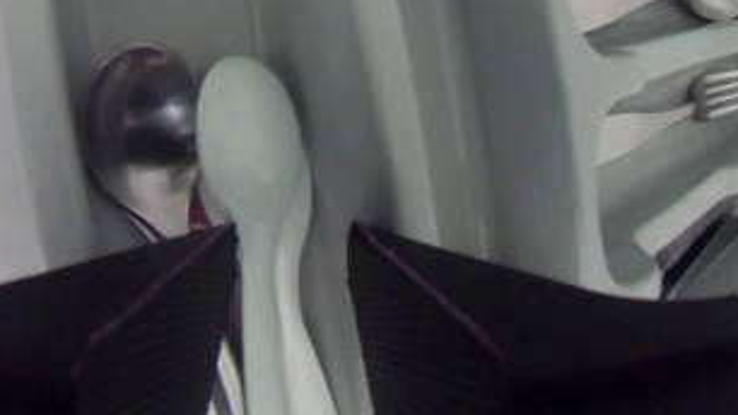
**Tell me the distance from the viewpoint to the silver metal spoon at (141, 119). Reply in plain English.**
The silver metal spoon at (141, 119) is at a depth of 10.5 centimetres.

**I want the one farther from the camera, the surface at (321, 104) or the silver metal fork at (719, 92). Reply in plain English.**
Between the silver metal fork at (719, 92) and the surface at (321, 104), the one that lies farther from the camera is the silver metal fork at (719, 92).

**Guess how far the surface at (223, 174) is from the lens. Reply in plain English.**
The camera's distance to the surface at (223, 174) comes out to 11.1 centimetres.

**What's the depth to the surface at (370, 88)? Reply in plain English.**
The surface at (370, 88) lies at roughly 10.3 centimetres from the camera.

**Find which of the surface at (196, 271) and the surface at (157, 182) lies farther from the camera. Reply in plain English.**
Of the pair the surface at (196, 271) and the surface at (157, 182), the one farther out is the surface at (157, 182).

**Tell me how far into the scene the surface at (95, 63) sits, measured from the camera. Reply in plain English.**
The surface at (95, 63) lies at roughly 11.0 centimetres from the camera.

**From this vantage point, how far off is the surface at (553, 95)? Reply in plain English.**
In this image, the depth of the surface at (553, 95) is roughly 12.6 centimetres.

